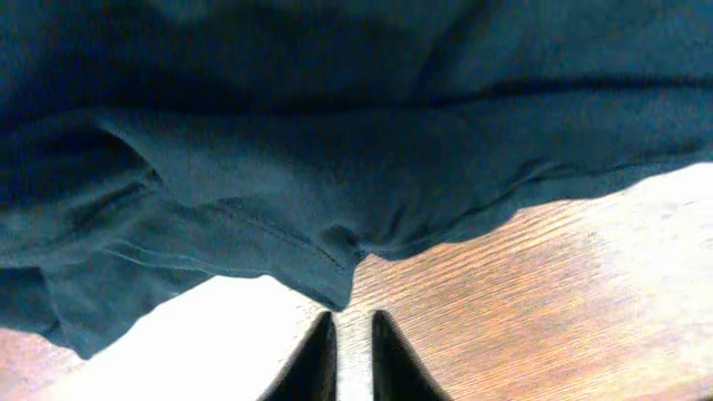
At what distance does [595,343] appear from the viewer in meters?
0.160

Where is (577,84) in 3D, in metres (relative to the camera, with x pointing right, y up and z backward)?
(0.063, 0.034, -0.104)

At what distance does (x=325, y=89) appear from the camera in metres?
0.102

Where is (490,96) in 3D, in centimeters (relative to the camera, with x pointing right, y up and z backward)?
(3.8, 3.0, -10.4)

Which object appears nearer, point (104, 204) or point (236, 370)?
point (104, 204)

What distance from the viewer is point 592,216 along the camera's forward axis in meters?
0.128

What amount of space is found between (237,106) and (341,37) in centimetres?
3.4

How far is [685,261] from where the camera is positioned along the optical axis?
140mm

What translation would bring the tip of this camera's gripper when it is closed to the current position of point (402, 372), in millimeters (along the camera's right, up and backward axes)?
(9, 4, 33)

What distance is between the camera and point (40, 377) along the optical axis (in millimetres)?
157

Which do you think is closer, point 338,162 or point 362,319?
point 338,162

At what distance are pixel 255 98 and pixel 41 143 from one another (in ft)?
0.195

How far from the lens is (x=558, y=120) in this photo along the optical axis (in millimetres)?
105

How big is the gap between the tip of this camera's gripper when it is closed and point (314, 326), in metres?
0.016

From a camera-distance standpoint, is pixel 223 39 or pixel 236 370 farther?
pixel 236 370

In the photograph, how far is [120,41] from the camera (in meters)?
0.093

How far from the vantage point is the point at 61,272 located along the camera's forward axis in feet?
0.379

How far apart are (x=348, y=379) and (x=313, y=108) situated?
0.125m

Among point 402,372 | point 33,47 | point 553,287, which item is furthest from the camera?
point 553,287

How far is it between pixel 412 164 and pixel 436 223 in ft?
0.070

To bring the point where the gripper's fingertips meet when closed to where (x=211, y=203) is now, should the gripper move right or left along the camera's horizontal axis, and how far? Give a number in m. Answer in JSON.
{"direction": "left", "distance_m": 0.043}

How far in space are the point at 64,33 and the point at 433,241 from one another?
11.7 cm

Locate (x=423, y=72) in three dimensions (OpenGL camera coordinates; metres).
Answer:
(0.018, 0.036, -0.101)

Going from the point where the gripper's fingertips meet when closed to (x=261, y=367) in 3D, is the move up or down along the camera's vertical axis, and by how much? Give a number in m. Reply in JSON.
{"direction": "down", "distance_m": 0.040}

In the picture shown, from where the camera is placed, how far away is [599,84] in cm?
10.5

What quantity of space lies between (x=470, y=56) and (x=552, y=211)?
64mm

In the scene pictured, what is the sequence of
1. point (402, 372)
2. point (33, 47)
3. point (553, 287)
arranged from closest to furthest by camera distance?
point (402, 372) → point (33, 47) → point (553, 287)
